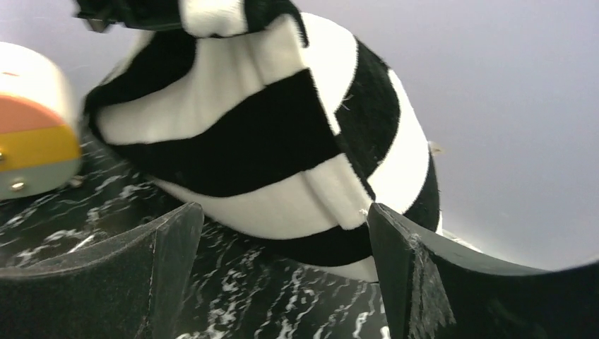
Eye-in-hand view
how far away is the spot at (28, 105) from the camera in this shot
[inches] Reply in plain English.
The spot at (28, 105) sits 19.2 inches from the camera.

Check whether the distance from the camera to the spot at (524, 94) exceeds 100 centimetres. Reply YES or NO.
NO.

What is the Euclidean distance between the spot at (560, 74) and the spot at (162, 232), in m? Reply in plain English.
The direct distance between the spot at (560, 74) and the spot at (162, 232) works out to 0.612 metres.

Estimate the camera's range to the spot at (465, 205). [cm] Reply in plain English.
The spot at (465, 205) has a depth from the camera of 69.3 centimetres.

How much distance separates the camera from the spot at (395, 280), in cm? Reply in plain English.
Looking through the camera, the spot at (395, 280) is about 10.9 centimetres away.

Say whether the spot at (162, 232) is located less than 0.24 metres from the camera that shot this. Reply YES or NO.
YES.

